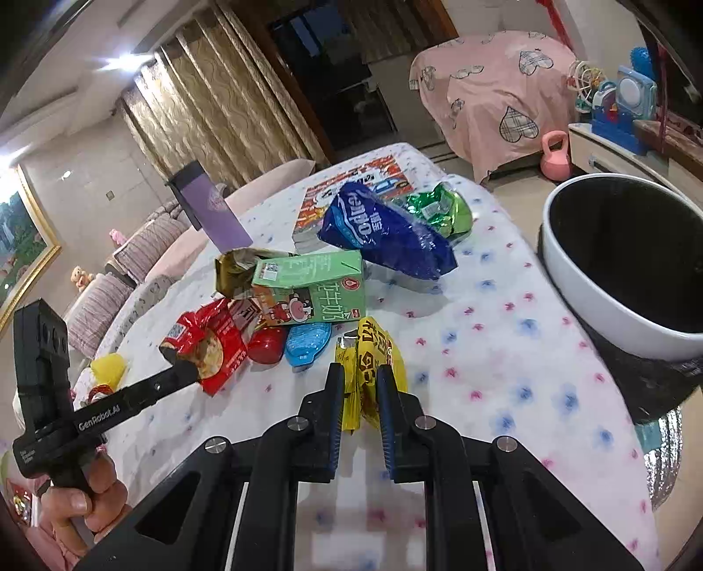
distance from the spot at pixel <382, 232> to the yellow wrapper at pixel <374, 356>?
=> 0.100 m or so.
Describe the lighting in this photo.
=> The room is lit by bright indoor ceiling lights that cause some glare at the upper left.
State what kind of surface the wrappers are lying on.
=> A table with a white, spotted tablecloth
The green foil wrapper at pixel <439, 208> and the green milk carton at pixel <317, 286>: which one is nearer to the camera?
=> Going with the green milk carton.
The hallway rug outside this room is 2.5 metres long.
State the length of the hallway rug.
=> The hallway rug is 2.5 metres long.
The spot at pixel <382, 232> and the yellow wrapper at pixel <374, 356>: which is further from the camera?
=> Looks like the spot at pixel <382, 232>.
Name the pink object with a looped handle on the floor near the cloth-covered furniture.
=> A kettlebell
